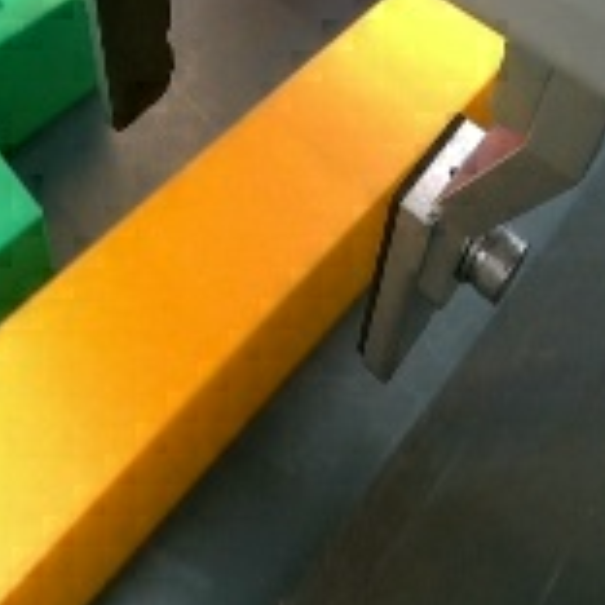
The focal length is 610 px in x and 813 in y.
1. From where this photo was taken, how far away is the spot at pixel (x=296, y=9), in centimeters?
Approx. 24.2 cm.
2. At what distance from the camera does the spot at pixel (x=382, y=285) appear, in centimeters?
Approx. 11.6 cm.
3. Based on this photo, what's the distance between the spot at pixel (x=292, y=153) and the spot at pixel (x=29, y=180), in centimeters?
Approx. 9.0 cm.
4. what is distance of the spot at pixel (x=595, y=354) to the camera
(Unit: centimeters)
Approx. 14.3 cm.
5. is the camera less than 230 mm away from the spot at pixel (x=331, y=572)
Yep.
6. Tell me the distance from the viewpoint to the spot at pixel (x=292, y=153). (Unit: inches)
Approx. 6.1 in.
